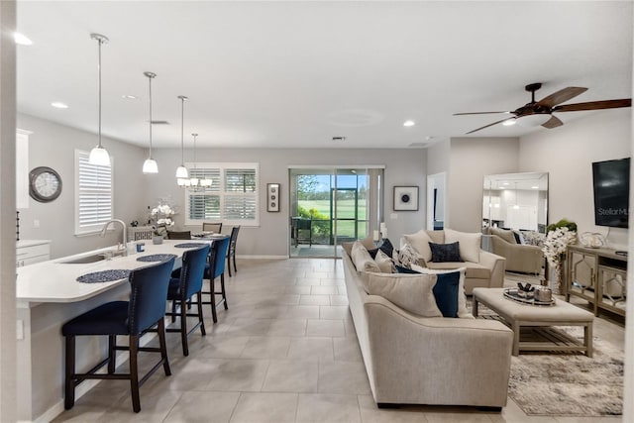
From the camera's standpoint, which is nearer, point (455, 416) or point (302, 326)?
point (455, 416)

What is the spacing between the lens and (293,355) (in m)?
2.78

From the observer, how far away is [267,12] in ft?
6.64

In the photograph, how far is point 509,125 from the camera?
4945mm

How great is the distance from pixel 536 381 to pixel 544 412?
1.30 ft

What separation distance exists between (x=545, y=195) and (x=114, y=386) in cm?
636

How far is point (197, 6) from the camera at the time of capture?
1.97 m

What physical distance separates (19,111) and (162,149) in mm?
3147

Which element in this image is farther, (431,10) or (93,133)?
(93,133)

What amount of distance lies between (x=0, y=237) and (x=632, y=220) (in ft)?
5.52

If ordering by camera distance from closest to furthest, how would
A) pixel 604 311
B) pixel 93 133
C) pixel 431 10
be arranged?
1. pixel 431 10
2. pixel 604 311
3. pixel 93 133

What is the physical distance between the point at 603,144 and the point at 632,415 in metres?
4.85

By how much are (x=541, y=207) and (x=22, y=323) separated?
6.61m

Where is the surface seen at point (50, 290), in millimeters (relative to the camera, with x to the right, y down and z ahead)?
(-1658, 492, 1855)

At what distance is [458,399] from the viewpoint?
2002 mm

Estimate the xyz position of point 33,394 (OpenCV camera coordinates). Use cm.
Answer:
(-175, 113, 184)

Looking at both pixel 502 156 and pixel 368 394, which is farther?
pixel 502 156

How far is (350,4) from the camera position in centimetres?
194

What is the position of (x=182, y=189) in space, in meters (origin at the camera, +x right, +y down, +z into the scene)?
(-3.34, -0.54, 7.44)

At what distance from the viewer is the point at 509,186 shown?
560 cm

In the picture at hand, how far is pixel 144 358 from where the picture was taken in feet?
9.00

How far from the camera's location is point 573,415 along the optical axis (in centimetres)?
201

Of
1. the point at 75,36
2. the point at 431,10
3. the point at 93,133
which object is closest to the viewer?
the point at 431,10
